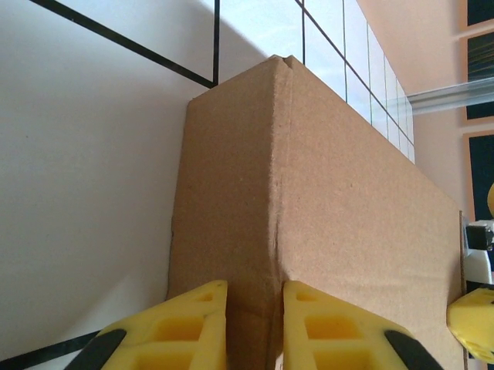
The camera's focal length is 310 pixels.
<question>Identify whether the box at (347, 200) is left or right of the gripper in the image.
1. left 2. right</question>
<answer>2</answer>
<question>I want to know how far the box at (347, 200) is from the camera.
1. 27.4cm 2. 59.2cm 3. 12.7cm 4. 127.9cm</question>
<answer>3</answer>
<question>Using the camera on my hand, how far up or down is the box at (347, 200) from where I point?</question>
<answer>1.1cm up</answer>
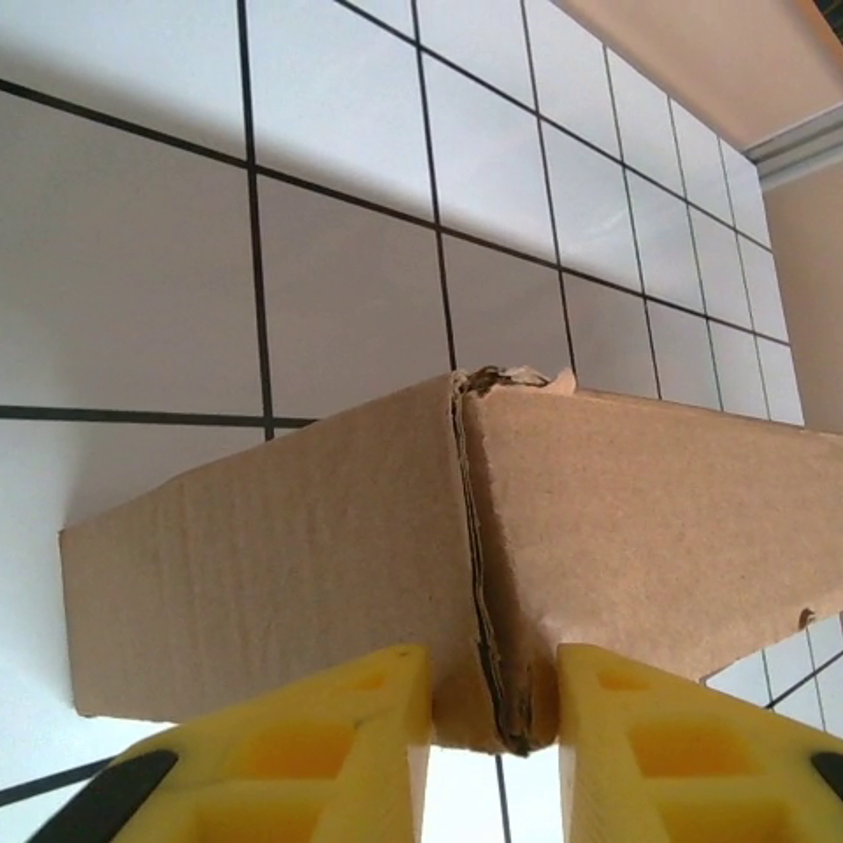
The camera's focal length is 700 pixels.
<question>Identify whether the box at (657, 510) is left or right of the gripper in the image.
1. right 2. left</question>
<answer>1</answer>
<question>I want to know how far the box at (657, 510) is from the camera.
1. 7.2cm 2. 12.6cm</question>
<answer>2</answer>
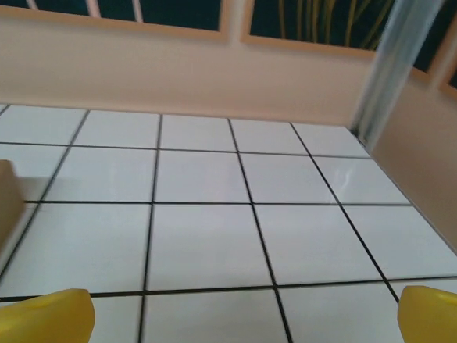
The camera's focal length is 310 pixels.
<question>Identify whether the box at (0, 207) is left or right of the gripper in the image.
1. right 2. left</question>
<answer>2</answer>
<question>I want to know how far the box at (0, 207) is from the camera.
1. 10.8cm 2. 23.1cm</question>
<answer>2</answer>
